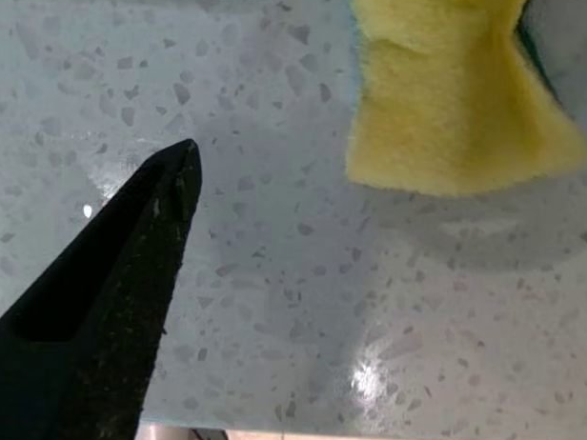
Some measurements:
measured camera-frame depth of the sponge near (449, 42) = 11.4 cm.
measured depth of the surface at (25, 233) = 14.9 cm.
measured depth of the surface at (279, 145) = 14.2 cm.
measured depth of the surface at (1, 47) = 13.8 cm.
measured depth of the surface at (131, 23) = 13.6 cm.
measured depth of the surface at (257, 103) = 14.0 cm.
